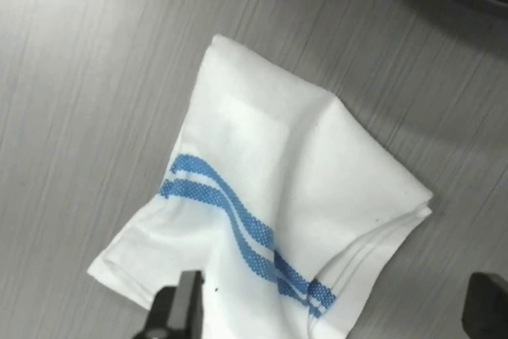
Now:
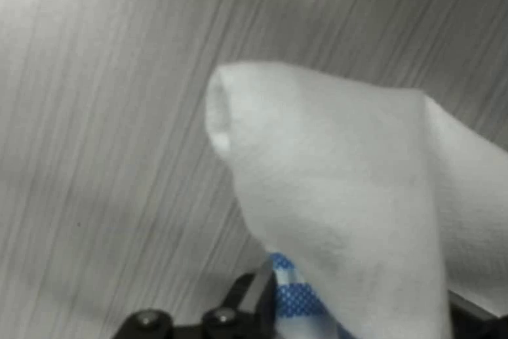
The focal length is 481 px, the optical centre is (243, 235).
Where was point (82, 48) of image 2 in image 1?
[153, 74]
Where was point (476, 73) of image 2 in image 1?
[370, 90]
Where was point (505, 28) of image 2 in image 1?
[384, 66]
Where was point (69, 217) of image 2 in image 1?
[140, 171]
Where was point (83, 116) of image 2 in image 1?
[151, 112]
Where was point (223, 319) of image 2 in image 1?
on the gripper
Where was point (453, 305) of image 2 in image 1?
on the gripper
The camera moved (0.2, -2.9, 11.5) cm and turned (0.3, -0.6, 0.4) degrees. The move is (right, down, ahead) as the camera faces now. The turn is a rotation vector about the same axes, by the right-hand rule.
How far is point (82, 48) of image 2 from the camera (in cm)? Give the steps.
In image 1: (153, 74)
Lens distortion: small
With the camera's turn undone = (153, 74) rotated by (-0.3, 0.6, -0.4) degrees = (157, 78)
Disparity in x = 157 - 82 = 75 px
Pixels from centre = 157 - 243 = -86 px
Depth = (focal length * move right - pixels from centre * move ahead) / disparity = (481 * 0.2 - (-86) * 11.5) / 75 = (96.2 - (-989)) / 75 = 1085.2 / 75 = 14.5 cm
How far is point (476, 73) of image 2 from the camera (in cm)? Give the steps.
In image 1: (370, 90)
Lens distortion: small
With the camera's turn undone = (370, 90) rotated by (-0.3, 0.6, -0.4) degrees = (374, 91)
Disparity in x = 374 - 476 = -102 px
Pixels from centre = 374 - 243 = 131 px
Depth = (focal length * move right - pixels from centre * move ahead) / disparity = (481 * 0.2 - 131 * 11.5) / (-102) = (96.2 - 1506.5) / (-102) = -1410.3 / (-102) = 13.8 cm
